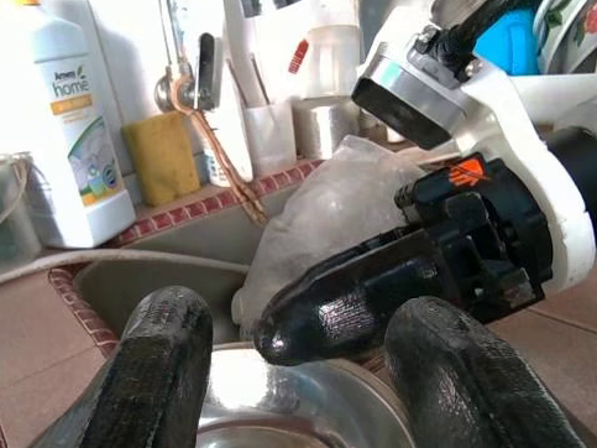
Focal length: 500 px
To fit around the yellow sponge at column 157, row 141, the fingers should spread 0.067 m.
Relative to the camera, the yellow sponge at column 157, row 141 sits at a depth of 0.541 m.
